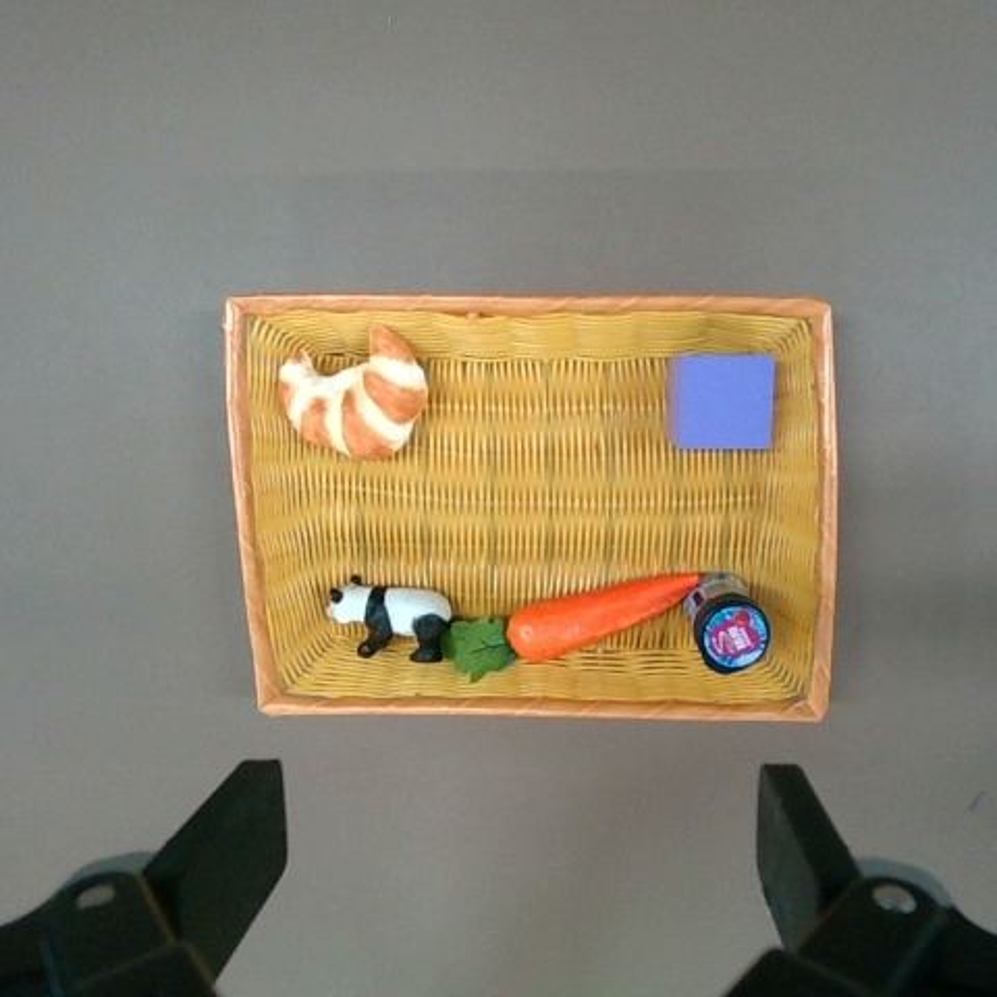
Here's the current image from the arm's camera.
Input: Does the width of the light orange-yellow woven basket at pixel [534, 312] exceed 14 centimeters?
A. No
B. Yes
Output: B.
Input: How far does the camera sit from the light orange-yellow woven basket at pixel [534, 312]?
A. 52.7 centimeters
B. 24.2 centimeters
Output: A.
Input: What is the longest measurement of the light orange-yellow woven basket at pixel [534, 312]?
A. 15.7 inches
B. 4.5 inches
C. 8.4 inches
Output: A.
